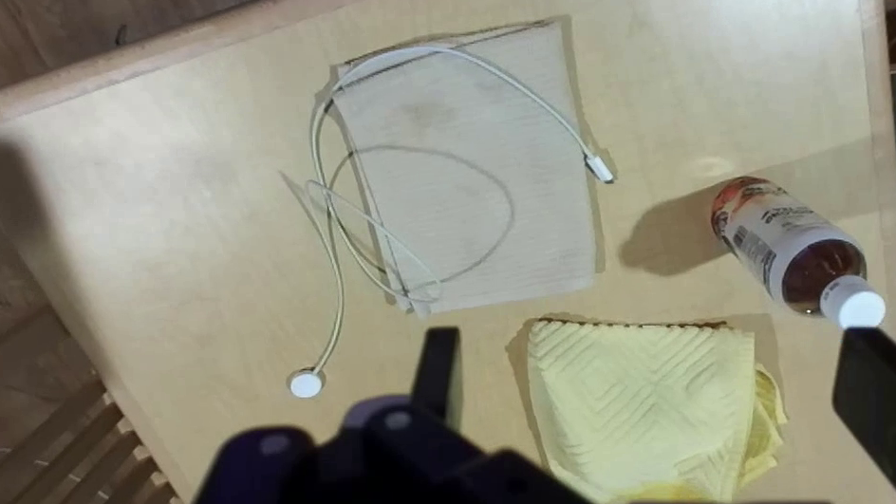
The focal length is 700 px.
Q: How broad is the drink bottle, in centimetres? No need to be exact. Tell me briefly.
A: The drink bottle: about 7 cm.
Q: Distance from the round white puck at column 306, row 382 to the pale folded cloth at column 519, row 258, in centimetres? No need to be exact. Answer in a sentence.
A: It comes to 24 cm.
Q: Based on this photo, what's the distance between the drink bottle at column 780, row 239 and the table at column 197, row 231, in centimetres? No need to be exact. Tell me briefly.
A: Around 48 cm, point to point.
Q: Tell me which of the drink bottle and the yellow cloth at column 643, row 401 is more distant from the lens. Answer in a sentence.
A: The yellow cloth is farther.
